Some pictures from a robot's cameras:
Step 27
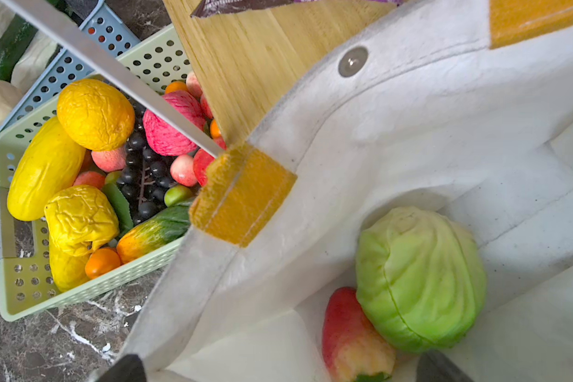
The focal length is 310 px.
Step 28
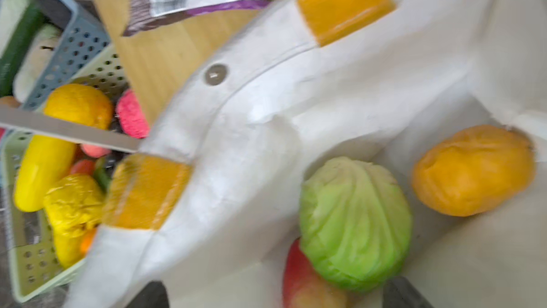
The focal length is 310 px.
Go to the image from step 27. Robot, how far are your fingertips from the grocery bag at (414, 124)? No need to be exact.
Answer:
0.13 m.
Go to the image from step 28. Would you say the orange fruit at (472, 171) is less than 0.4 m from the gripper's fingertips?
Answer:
Yes.
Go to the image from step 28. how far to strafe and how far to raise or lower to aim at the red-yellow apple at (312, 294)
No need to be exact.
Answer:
Right: 0.03 m and down: 0.16 m.
